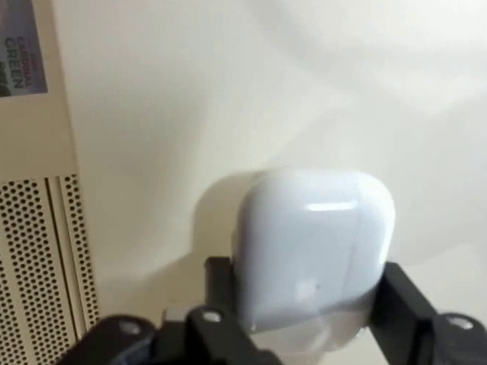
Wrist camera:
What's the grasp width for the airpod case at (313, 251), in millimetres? 44 mm
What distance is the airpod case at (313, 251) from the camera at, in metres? 0.148 m
